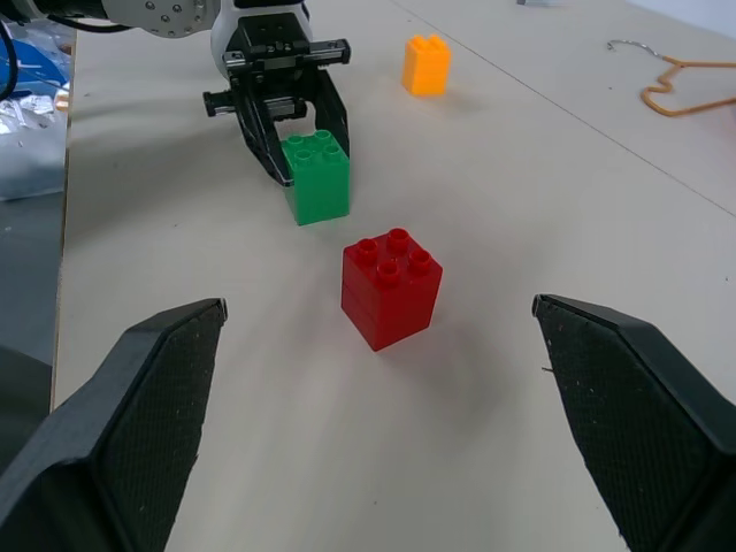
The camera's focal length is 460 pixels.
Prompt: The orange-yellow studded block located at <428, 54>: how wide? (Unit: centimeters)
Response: 3.8 cm

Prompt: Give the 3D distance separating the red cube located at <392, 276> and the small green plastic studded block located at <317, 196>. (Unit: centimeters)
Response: 9.5 cm

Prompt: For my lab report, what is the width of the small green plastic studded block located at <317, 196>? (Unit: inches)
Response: 1.2 in

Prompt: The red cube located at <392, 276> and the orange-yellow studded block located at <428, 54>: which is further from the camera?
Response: the orange-yellow studded block

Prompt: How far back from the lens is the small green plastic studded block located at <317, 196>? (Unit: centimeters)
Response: 25.3 cm

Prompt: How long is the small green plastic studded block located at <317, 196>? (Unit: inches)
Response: 1.9 in

